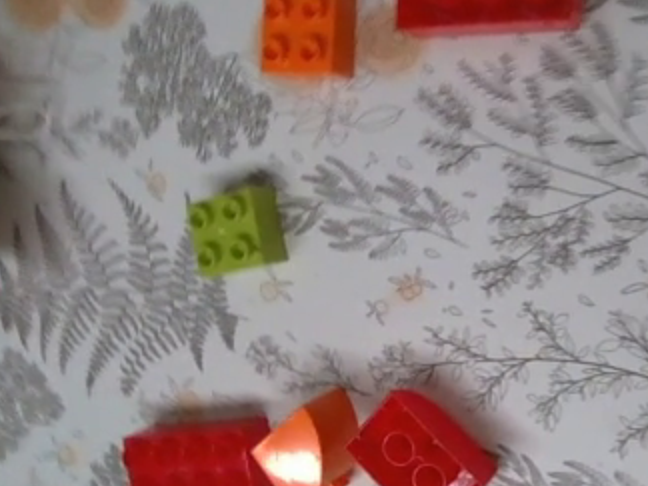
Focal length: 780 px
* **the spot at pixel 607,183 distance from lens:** 27 centimetres.
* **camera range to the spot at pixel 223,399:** 35 centimetres.
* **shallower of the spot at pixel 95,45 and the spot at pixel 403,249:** The spot at pixel 403,249.
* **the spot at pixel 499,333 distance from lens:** 29 centimetres.
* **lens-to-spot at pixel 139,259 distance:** 37 centimetres.
